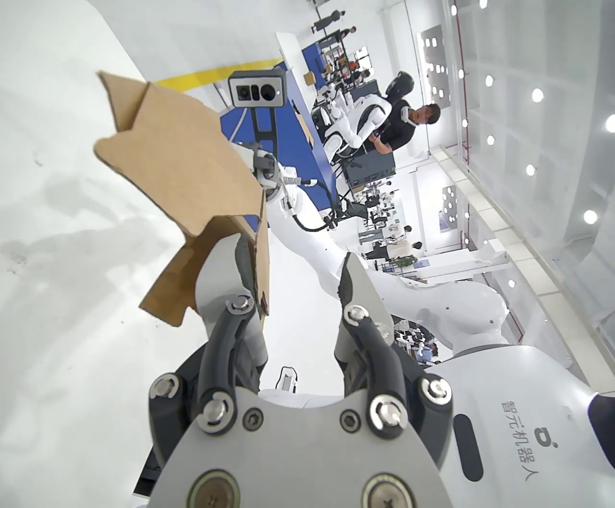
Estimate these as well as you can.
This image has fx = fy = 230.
Looking at the spot at (252, 402) and the spot at (299, 378), what sits nearer the lens is the spot at (252, 402).
Seen from the camera, the spot at (203, 23) lies further off than the spot at (233, 126) by about 3 feet.
The straight-line distance between the spot at (252, 402) and the spot at (203, 23) is 10 feet.
Going straight from the spot at (89, 114) to the spot at (132, 50) covers 5 feet.
From the camera's viewpoint, the closer of the spot at (132, 50) and the spot at (465, 160) is the spot at (132, 50).
